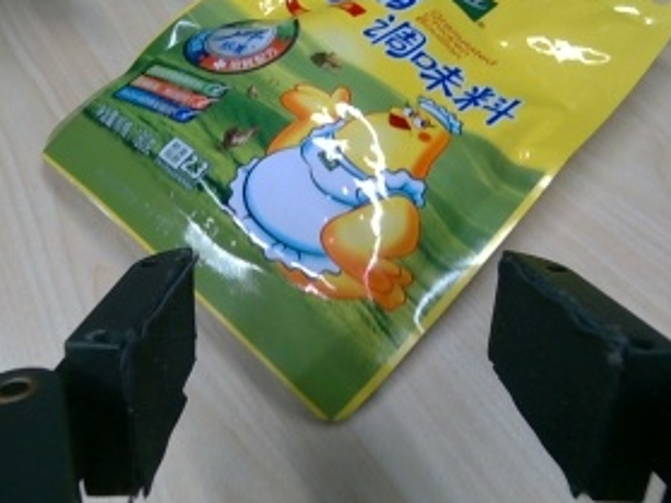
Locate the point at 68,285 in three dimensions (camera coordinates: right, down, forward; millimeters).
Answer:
(-85, 11, 160)

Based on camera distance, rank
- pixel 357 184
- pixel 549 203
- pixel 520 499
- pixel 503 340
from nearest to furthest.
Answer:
pixel 503 340 < pixel 520 499 < pixel 357 184 < pixel 549 203

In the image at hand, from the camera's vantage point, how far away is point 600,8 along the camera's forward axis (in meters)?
0.205

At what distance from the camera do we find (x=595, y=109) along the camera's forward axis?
18.2cm

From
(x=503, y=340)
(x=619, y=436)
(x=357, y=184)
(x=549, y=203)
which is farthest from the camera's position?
(x=549, y=203)

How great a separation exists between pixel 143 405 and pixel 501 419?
0.344ft

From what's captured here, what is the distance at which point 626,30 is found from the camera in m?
0.199

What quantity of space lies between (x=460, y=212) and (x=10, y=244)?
0.481 feet

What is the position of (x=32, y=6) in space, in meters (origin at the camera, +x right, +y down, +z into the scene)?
(-0.142, -0.115, 0.232)

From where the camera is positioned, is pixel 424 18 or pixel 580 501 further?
pixel 424 18

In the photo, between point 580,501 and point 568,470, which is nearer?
point 568,470

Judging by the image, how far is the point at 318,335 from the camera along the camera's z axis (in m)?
0.140

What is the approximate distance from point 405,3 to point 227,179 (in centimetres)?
10.0

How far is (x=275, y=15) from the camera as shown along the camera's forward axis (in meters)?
0.202

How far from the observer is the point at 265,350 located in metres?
0.139

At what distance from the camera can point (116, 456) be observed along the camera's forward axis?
6.7 cm

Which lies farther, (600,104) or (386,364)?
(600,104)

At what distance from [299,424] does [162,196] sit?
78 millimetres

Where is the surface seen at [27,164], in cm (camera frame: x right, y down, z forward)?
(-11.4, -3.2, 18.4)

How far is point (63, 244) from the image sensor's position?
0.168 meters

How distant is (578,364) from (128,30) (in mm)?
223

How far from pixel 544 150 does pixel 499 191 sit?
0.023 metres

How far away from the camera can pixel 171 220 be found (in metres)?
0.151
